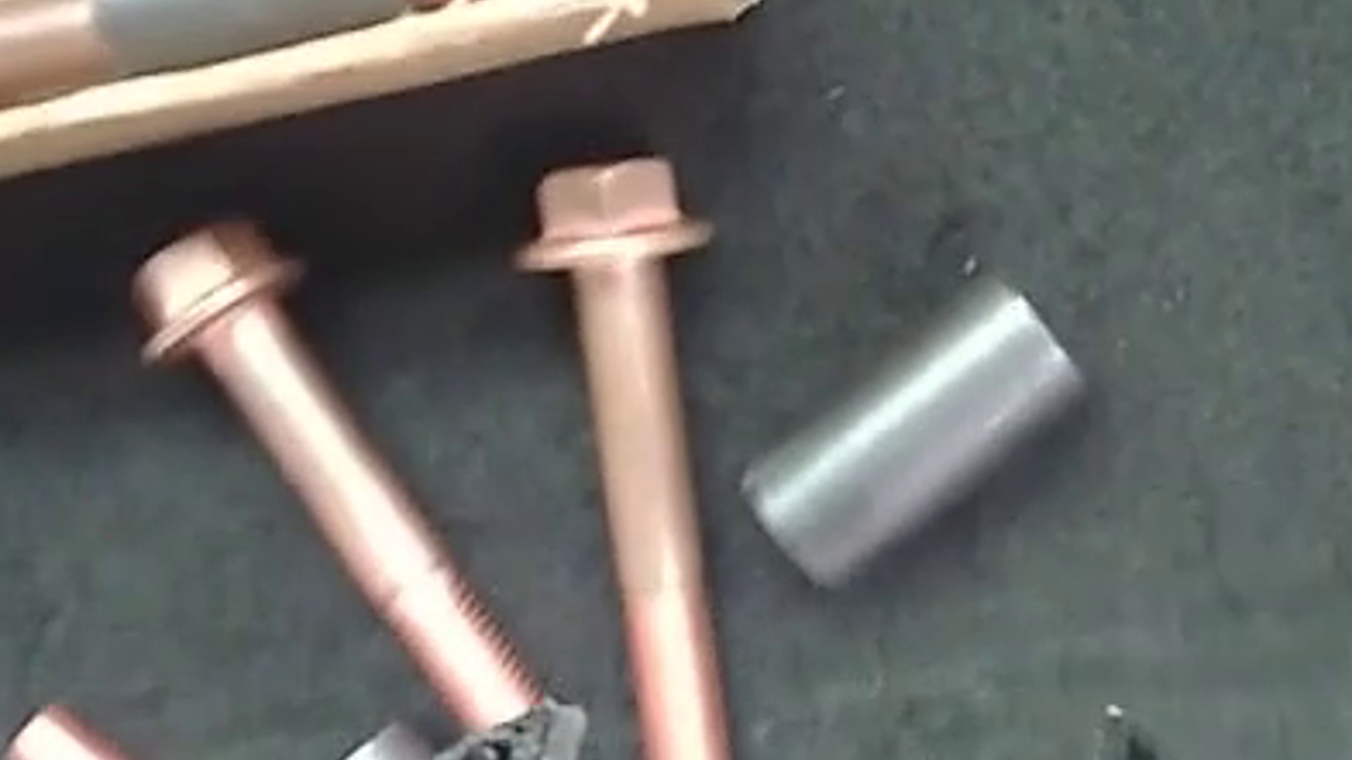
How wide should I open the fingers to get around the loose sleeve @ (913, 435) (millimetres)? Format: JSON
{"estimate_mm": 16}

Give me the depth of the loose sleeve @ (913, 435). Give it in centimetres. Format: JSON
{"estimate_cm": 16}

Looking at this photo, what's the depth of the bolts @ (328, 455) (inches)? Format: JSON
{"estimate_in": 7}

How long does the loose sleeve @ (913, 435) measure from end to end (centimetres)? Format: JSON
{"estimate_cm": 4}

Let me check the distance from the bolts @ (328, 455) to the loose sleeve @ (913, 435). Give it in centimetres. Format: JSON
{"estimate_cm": 6}

